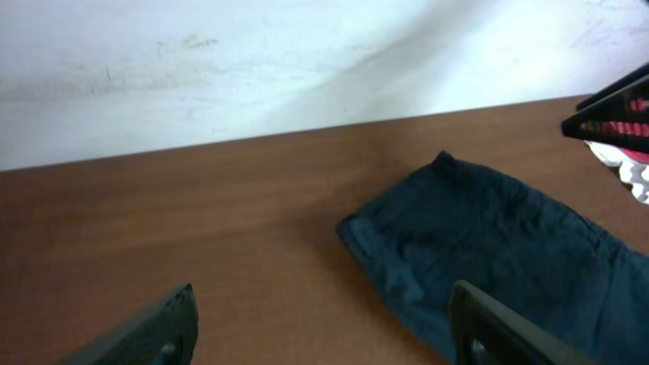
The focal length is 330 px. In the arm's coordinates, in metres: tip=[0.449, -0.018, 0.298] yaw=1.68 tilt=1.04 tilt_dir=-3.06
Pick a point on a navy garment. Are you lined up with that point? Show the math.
Navy garment: pixel (462, 224)
Going straight down, the gripper lands: below the image
Gap right in the image ≈ 0.192 m
Gap up in the image ≈ 0.163 m
Image right, in the arm's axes = (cos(yaw), sin(yaw)) = (cos(1.68), sin(1.68)) = (-0.109, 0.994)
Image up, in the arm's axes = (-sin(yaw), cos(yaw)) = (-0.994, -0.109)
Move = gap right × image right + gap up × image up = 0.192 × (-0.109, 0.994) + 0.163 × (-0.994, -0.109) = (-0.183, 0.173) m
Goal = tip + move = (0.449, -0.018) + (-0.183, 0.173) = (0.266, 0.155) m
Length of the move = √((-0.183)² + 0.173²) = 0.252 m
Lined up (within 0.02 m)? 0.252 ≥ 0.02, so no
